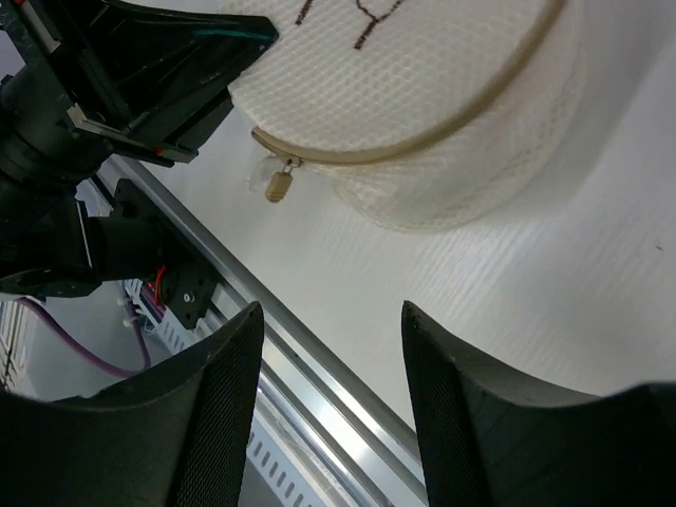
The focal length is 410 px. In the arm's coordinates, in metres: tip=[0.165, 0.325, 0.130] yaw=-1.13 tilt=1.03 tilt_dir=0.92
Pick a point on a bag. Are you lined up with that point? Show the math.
Bag: pixel (430, 106)
Spot straight below the gripper: (455, 288)
Error right in the picture: about 0.024 m, ignoring height (the point only appears left of the landing spot because of the viewpoint)
Error up in the picture: about 0.078 m
Picture right, in the arm's axes = (cos(yaw), sin(yaw)) = (cos(-1.13), sin(-1.13)) = (0.427, -0.904)
Picture up, in the arm's axes = (-sin(yaw), cos(yaw)) = (0.904, 0.427)
Move = error right * picture right + error up * picture up = 0.024 * (0.427, -0.904) + 0.078 * (0.904, 0.427) = (0.081, 0.012) m
New position = tip + move = (0.165, 0.325) + (0.081, 0.012) = (0.246, 0.337) m
Length of the move = sqrt(0.081^2 + 0.012^2) = 0.082 m
Lined up (within 0.02 m)? 0.082 >= 0.02, so no
